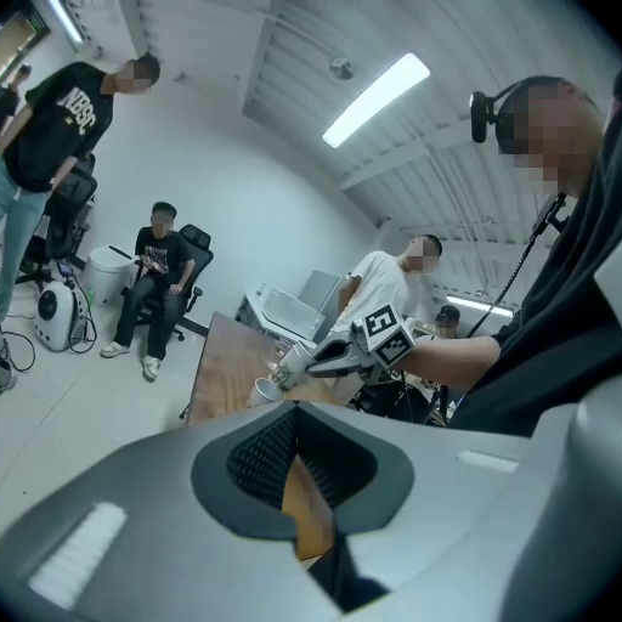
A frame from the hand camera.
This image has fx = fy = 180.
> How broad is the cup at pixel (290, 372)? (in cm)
5.9 cm
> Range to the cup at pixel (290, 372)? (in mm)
343 mm
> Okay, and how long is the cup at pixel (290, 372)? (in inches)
3.7 in
